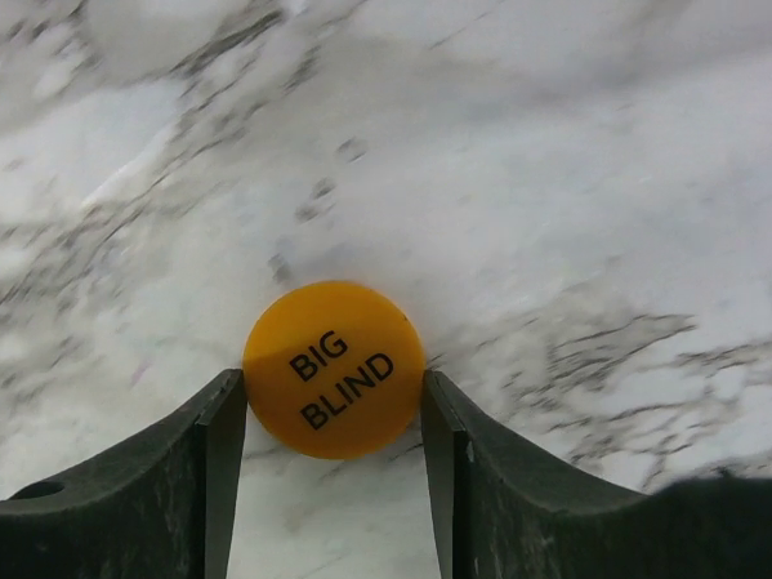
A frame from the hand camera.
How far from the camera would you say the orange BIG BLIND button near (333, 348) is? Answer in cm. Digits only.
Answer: 14.3
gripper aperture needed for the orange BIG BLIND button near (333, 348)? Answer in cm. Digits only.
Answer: 4.6
